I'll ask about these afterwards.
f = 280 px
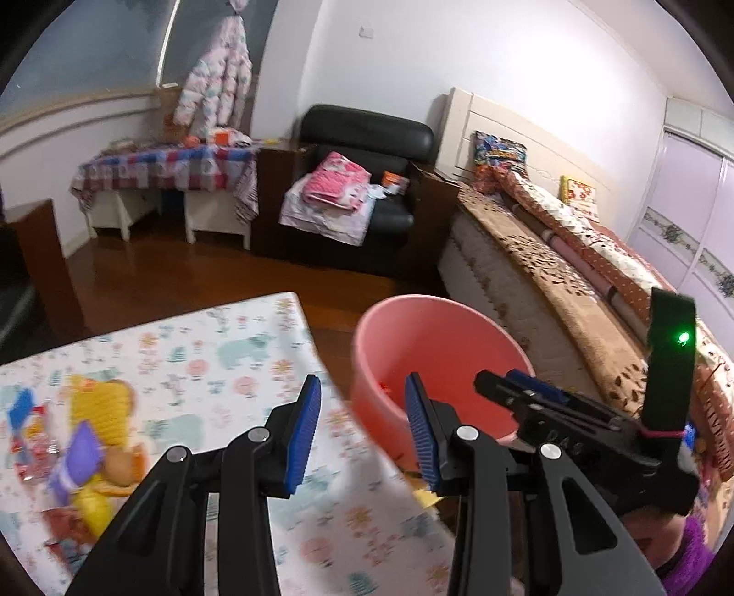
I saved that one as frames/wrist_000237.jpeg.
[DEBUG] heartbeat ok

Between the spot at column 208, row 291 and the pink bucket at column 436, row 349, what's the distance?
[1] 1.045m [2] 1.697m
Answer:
[1]
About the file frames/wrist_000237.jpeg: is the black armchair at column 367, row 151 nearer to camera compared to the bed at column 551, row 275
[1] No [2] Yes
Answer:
[1]
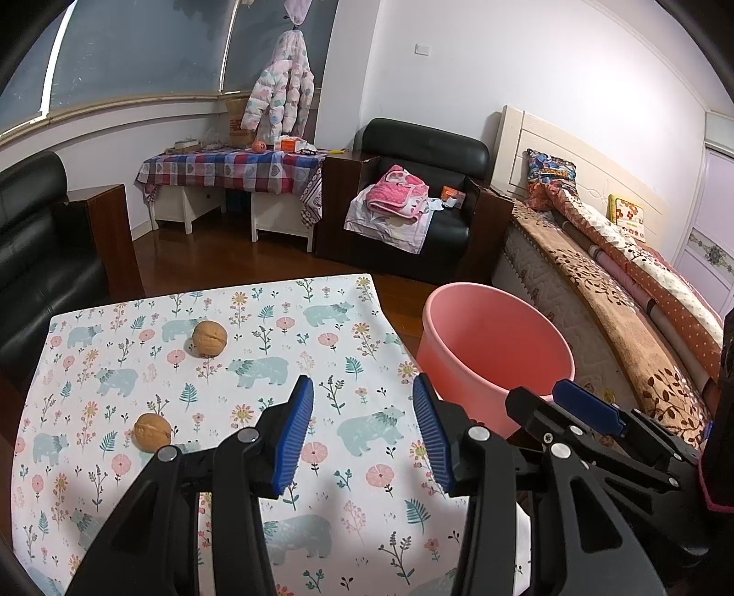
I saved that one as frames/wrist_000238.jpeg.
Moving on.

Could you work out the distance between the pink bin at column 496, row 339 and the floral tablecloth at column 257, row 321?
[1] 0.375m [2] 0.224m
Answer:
[1]
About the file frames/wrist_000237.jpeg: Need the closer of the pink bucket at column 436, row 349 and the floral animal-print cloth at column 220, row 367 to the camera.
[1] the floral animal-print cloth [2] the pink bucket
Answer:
[1]
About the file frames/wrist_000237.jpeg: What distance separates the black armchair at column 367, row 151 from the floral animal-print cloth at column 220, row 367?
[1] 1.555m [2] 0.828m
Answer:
[1]
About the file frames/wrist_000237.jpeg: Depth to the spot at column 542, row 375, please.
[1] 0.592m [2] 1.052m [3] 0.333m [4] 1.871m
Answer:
[1]
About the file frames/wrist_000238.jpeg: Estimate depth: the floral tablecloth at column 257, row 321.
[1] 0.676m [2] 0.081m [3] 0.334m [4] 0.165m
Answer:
[3]
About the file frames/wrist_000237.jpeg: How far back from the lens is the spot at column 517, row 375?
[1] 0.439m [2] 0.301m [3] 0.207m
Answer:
[3]
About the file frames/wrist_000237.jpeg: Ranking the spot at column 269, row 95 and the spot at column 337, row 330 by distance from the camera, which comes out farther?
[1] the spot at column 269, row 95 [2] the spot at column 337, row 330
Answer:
[1]
